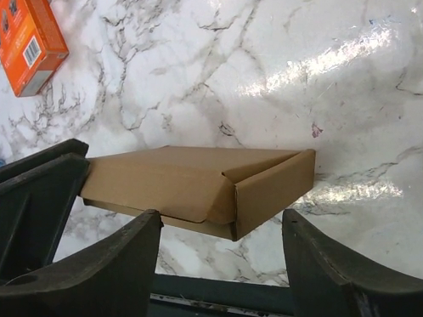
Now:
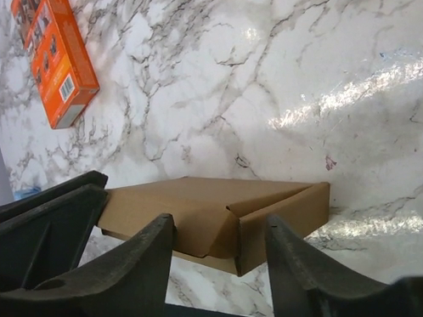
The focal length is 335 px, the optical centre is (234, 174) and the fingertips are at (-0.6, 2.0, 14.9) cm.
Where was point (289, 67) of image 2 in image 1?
[276, 33]
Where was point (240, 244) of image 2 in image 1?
[236, 210]
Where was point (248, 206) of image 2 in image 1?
[242, 172]
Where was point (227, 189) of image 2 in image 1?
[215, 157]
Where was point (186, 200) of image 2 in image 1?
[177, 167]
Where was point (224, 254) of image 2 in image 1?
[221, 219]
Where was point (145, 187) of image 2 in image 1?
[129, 156]
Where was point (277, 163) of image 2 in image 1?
[262, 131]
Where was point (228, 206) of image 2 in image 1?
[224, 172]
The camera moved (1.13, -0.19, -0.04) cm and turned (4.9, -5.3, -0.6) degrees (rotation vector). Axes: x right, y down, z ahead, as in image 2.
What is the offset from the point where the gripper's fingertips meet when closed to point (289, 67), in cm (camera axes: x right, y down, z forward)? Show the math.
Same point in image 1: (276, 33)
Lens distortion: small
Without the rotation = (276, 33) rotated by (-4.9, 5.3, 0.6) degrees = (307, 64)
Parallax in x = 307 - 289 = 18 px
Pixels from centre = 307 - 234 = 73 px
Depth = (focal length * move right - pixels from centre * move ahead) / parallax = (335 * 1.13 - 73 * (-0.04)) / 18 = (378.55 - (-2.92)) / 18 = 381.47 / 18 = 21.2 cm
Right of the camera = (x - centre x) * depth / focal length = (289 - 234) * 21.2 / 335 = 3.5 cm
Down from the camera = (y - centre y) * depth / focal length = (67 - 174) * 21.2 / 335 = -6.8 cm
Offset = (right, down, depth) - fingertips = (3.5, -6.8, 21.2) - (-0.6, 2.0, 14.9) = (4.1, -8.8, 6.3) cm
Would the fingertips close on that exact spot? no
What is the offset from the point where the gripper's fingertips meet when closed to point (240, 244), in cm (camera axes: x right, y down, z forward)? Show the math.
Same point in image 1: (236, 210)
Lens distortion: small
Without the rotation = (236, 210) rotated by (-4.9, 5.3, 0.6) degrees = (267, 240)
Parallax in x = 267 - 240 = 27 px
Pixels from centre = 267 - 234 = 33 px
Depth = (focal length * move right - pixels from centre * move ahead) / parallax = (335 * 1.13 - 33 * (-0.04)) / 27 = (378.55 - (-1.32)) / 27 = 379.87 / 27 = 14.1 cm
Right of the camera = (x - centre x) * depth / focal length = (240 - 234) * 14.1 / 335 = 0.3 cm
Down from the camera = (y - centre y) * depth / focal length = (244 - 174) * 14.1 / 335 = 2.9 cm
Offset = (right, down, depth) - fingertips = (0.3, 2.9, 14.1) - (-0.6, 2.0, 14.9) = (0.9, 0.9, -0.8) cm
Would the fingertips close on that exact spot? yes
